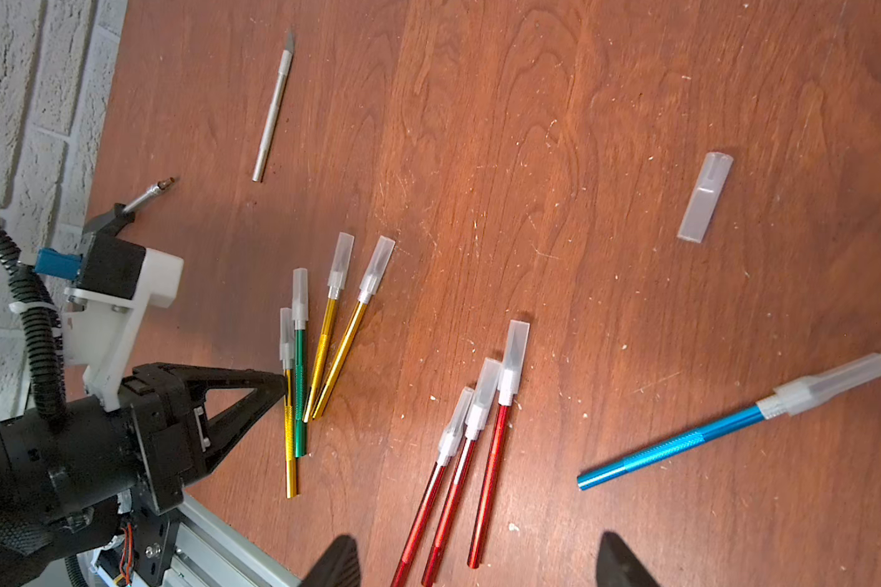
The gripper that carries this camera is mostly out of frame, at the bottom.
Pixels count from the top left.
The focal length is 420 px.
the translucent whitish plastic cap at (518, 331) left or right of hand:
right
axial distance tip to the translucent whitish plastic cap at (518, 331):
16.1 cm
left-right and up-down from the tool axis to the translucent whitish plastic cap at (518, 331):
2.2 cm right and 3.0 cm down
